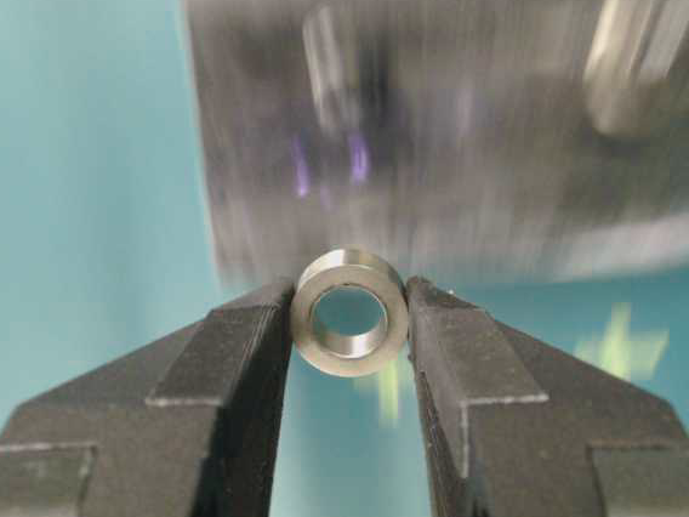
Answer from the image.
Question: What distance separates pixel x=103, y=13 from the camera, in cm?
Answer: That's 24.1 cm.

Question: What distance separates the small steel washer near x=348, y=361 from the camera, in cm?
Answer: That's 16.2 cm.

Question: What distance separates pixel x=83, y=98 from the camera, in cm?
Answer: That's 24.6 cm.

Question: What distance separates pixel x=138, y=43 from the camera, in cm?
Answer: That's 24.2 cm.

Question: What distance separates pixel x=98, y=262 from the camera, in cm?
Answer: That's 25.6 cm.

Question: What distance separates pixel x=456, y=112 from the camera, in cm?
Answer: That's 21.4 cm.

